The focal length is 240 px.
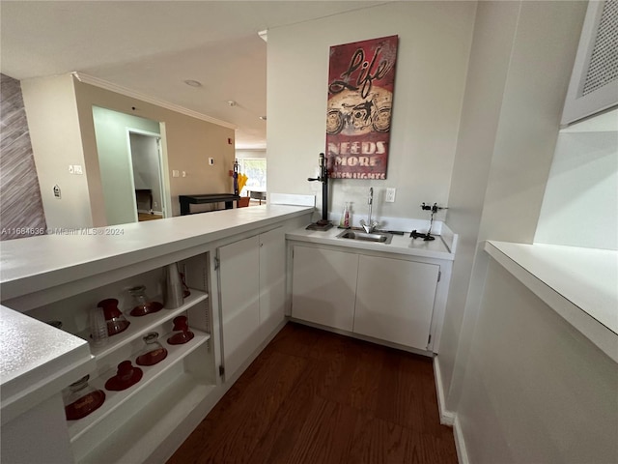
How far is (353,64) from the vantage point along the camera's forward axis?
1867 millimetres

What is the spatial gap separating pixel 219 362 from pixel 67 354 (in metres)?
1.02

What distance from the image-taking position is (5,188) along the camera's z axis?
338 centimetres

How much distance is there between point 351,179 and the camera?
80.9 inches

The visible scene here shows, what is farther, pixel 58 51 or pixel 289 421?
pixel 58 51

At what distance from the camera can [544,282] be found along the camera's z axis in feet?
1.96

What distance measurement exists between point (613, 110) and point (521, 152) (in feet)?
0.81

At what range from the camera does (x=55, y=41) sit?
2.43 metres

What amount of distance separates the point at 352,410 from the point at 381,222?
1.34 meters

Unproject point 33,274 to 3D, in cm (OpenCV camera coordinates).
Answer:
(-67, 10, 57)

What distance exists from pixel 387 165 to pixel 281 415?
72.3 inches

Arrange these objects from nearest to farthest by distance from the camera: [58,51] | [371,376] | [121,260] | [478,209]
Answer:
[121,260] < [478,209] < [371,376] < [58,51]

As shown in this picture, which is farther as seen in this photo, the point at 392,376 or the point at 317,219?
the point at 317,219

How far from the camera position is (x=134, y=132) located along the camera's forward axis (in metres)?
4.61

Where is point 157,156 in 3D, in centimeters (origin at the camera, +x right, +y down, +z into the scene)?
(-321, -161, 500)

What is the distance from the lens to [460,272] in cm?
125

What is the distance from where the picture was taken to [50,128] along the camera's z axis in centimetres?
344

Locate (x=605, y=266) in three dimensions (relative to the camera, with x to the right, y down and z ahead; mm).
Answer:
(930, 107, 738)

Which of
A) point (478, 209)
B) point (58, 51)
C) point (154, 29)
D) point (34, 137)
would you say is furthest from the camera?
point (34, 137)

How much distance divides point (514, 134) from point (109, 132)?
5.82 m

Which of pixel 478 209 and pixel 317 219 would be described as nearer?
pixel 478 209

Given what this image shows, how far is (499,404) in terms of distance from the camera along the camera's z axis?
0.80 metres

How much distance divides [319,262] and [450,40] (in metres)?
1.82
